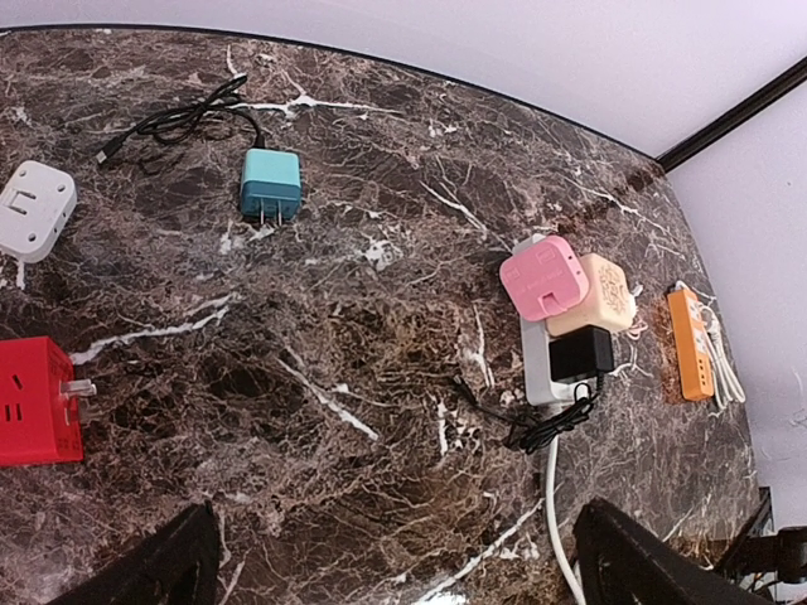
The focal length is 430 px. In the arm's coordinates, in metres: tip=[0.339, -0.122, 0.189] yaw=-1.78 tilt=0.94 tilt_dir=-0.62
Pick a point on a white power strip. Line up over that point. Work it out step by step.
White power strip: at (38, 201)
Going straight down, the gripper lands at: (263, 500)
Error right in the picture ≈ -0.179 m
Error up in the picture ≈ 0.162 m
Picture right, in the arm's axes = (cos(yaw), sin(yaw)) = (cos(-1.78), sin(-1.78)) = (-0.208, -0.978)
Picture up, in the arm's axes = (-sin(yaw), cos(yaw)) = (0.978, -0.208)
Move = error right × picture right + error up × picture up = -0.179 × (-0.208, -0.978) + 0.162 × (0.978, -0.208) = (0.196, 0.141) m
New position = tip + move = (0.339, -0.122) + (0.196, 0.141) = (0.535, 0.019) m
Distance to move = √(0.196² + 0.141²) = 0.241 m
Lined up before moving (within 0.02 m)? 0.241 ≥ 0.02, so no
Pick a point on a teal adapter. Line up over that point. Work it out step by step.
Teal adapter: at (270, 179)
Going straight down, the gripper lands at: (263, 500)
Error right in the picture ≈ -0.020 m
Error up in the picture ≈ 0.207 m
Picture right, in the arm's axes = (cos(yaw), sin(yaw)) = (cos(-1.78), sin(-1.78)) = (-0.208, -0.978)
Picture up, in the arm's axes = (-sin(yaw), cos(yaw)) = (0.978, -0.208)
Move = error right × picture right + error up × picture up = -0.020 × (-0.208, -0.978) + 0.207 × (0.978, -0.208) = (0.207, -0.023) m
New position = tip + move = (0.339, -0.122) + (0.207, -0.023) = (0.546, -0.145) m
Distance to move = √(0.207² + (-0.023)²) = 0.208 m
Lined up before moving (within 0.02 m)? 0.208 ≥ 0.02, so no
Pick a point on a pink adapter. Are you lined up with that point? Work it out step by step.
Pink adapter: at (545, 280)
Going straight down, the gripper lands at: (263, 500)
Error right in the picture ≈ 0.186 m
Error up in the picture ≈ 0.156 m
Picture right, in the arm's axes = (cos(yaw), sin(yaw)) = (cos(-1.78), sin(-1.78)) = (-0.208, -0.978)
Picture up, in the arm's axes = (-sin(yaw), cos(yaw)) = (0.978, -0.208)
Move = error right × picture right + error up × picture up = 0.186 × (-0.208, -0.978) + 0.156 × (0.978, -0.208) = (0.114, -0.214) m
New position = tip + move = (0.339, -0.122) + (0.114, -0.214) = (0.453, -0.336) m
Distance to move = √(0.114² + (-0.214)²) = 0.242 m
Lined up (within 0.02 m)? 0.242 ≥ 0.02, so no
